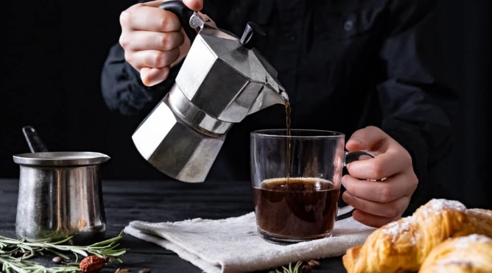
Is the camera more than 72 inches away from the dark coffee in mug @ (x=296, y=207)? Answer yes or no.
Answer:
No
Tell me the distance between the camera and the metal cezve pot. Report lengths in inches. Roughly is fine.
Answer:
30 inches
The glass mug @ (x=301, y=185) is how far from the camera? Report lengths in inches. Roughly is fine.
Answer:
31 inches
